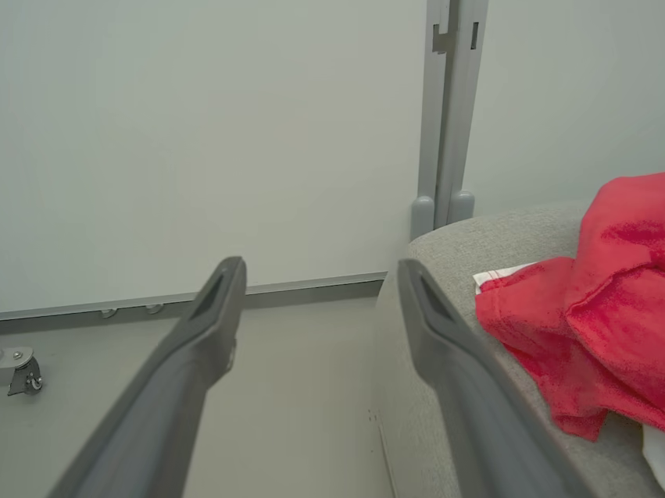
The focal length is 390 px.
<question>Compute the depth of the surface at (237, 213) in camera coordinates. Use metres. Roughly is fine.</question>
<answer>0.64</answer>
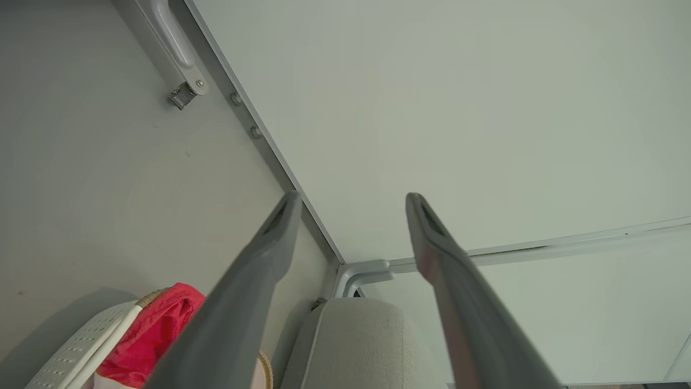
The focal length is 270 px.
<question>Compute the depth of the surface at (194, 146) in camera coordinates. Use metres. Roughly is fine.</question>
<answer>0.54</answer>
